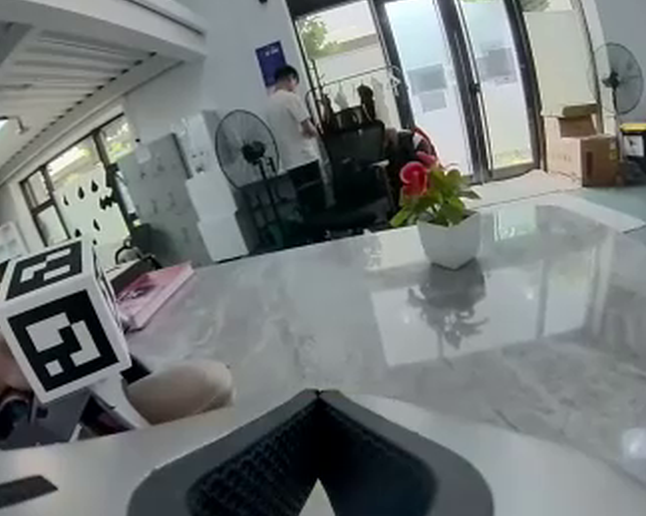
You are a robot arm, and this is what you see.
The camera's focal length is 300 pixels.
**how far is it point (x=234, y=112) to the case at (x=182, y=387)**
The distance separating point (x=234, y=112) and the case at (x=182, y=387) is roughly 3.23m.

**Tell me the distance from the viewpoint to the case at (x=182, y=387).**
Relative to the camera, the case at (x=182, y=387) sits at a depth of 0.25m.

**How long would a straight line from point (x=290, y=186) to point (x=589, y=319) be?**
The distance of point (x=290, y=186) from point (x=589, y=319) is about 2.92m.

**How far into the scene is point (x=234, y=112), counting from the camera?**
The camera is separated from point (x=234, y=112) by 2.91m.

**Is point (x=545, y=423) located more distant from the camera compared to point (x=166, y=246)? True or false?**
false

